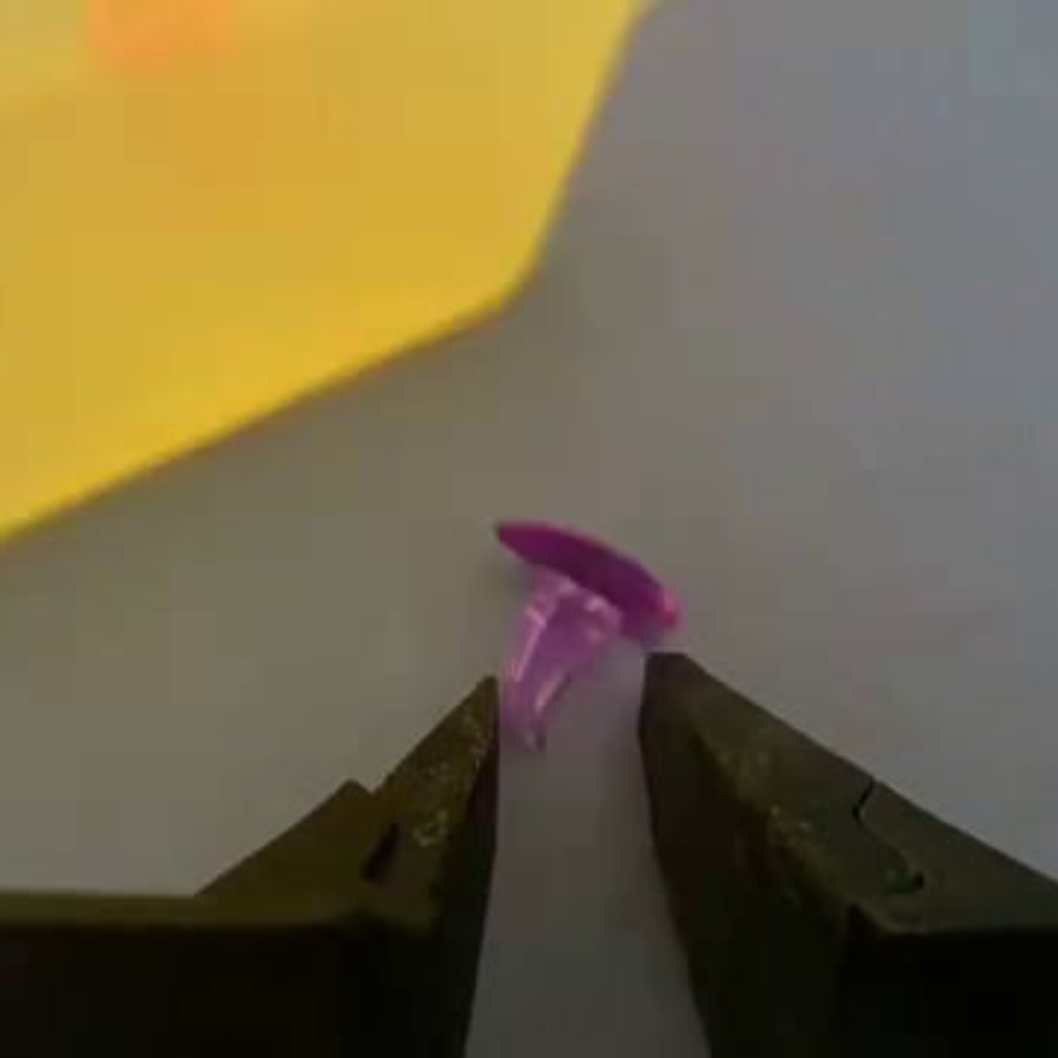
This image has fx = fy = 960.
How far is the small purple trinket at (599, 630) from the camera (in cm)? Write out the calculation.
True size: about 1.7 cm
Edge pixels: (518, 633), (671, 628)
Apparent size = sqrt((671 - 518)^2 + (633 - 628)^2) = 153 px
Distance from the camera = focal length * true size / apparent size = 960 * 1.7 / 153 = 10.7 cm
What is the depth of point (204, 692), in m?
0.103
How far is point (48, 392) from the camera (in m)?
0.108
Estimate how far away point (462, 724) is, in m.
0.084
